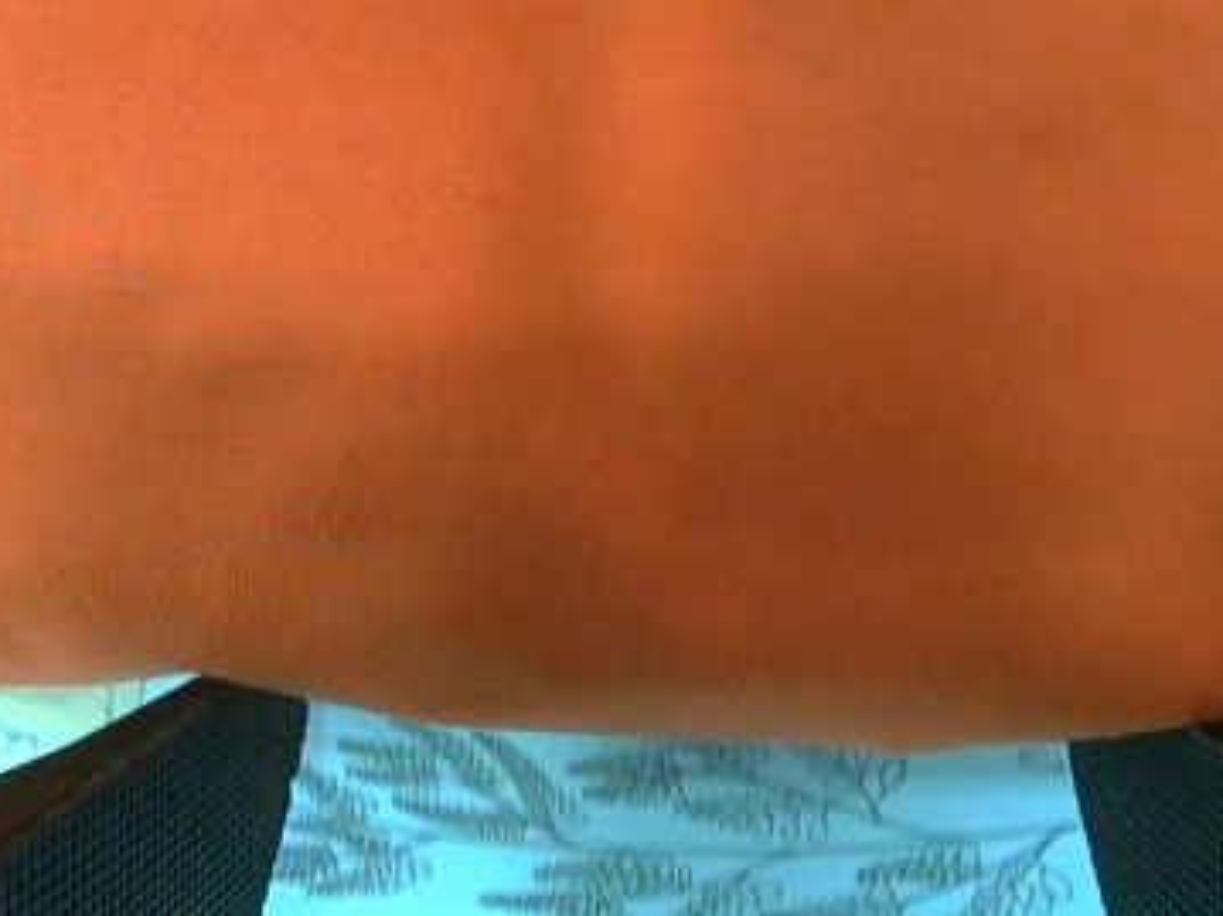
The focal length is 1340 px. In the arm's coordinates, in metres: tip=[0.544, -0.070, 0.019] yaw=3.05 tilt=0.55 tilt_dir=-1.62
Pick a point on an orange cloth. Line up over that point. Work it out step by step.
Orange cloth: at (832, 206)
Spot straight below the gripper: (680, 674)
Error right in the picture ~ 0.013 m
Error up in the picture ~ 0.053 m
Picture right, in the arm's axes = (cos(yaw), sin(yaw)) = (cos(3.05), sin(3.05)) = (-0.996, 0.091)
Picture up, in the arm's axes = (-sin(yaw), cos(yaw)) = (-0.091, -0.996)
Move = error right * picture right + error up * picture up = 0.013 * (-0.996, 0.091) + 0.053 * (-0.091, -0.996) = (-0.018, -0.052) m
Target = tip + move = (0.544, -0.070) + (-0.018, -0.052) = (0.526, -0.122) m
Distance to move = sqrt((-0.018)**2 + (-0.052)**2) = 0.055 m
Lined up before moving (within 0.02 m)? 0.055 >= 0.02, so no
